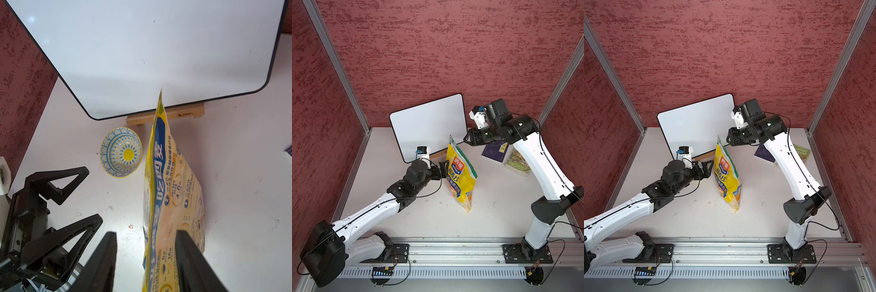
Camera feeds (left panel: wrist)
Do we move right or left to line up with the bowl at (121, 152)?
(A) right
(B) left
B
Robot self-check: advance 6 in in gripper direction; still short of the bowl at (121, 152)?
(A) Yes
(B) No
A
